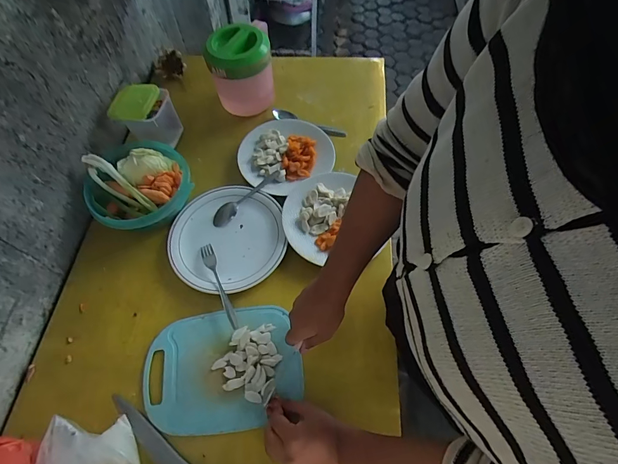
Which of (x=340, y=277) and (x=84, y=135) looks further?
(x=84, y=135)

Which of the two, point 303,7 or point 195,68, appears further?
point 303,7

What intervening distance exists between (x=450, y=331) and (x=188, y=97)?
82.2 cm

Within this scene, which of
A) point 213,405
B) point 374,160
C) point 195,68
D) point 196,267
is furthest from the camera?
point 195,68

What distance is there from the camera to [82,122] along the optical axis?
2.262 ft

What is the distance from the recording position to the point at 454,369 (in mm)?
247

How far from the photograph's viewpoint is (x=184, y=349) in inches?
22.79

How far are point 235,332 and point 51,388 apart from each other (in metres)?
0.30

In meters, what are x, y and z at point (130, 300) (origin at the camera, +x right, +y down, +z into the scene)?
(-0.318, 0.122, 0.628)

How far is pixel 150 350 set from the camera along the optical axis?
58.0 centimetres

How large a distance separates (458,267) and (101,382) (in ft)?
1.90

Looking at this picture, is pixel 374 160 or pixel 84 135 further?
pixel 84 135

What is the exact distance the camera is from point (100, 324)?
0.61m

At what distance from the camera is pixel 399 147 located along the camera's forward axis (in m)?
0.39

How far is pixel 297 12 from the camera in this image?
2.05 m

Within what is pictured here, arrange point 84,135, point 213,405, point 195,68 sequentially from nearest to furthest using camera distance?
point 213,405 → point 84,135 → point 195,68

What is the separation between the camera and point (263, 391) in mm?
543

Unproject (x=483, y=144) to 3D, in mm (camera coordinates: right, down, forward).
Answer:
(115, -57, 232)

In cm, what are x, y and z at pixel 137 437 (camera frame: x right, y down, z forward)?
(-25.4, 30.4, 52.2)

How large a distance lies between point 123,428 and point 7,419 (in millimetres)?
185

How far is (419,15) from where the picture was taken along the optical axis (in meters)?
2.33

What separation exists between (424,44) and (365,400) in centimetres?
228.4

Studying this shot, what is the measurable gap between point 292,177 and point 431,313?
509 millimetres
